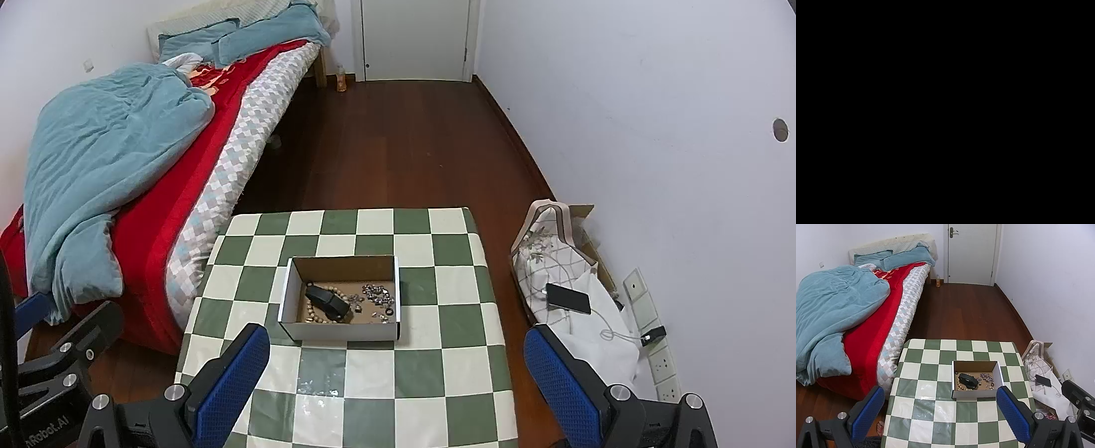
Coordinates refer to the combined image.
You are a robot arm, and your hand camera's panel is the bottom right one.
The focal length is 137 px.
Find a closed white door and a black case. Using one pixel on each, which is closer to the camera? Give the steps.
Closed white door: pixel (972, 240), depth ≈ 162.7 cm
Black case: pixel (968, 380), depth ≈ 46.3 cm
Comparison: 46.3 < 162.7
Closer: black case
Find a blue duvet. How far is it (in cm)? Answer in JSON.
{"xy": [834, 320], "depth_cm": 52.9}
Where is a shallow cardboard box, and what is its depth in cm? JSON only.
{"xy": [975, 394], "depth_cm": 43.2}
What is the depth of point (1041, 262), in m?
0.83
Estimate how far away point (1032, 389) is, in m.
0.73
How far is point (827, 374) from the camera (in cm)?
43.7
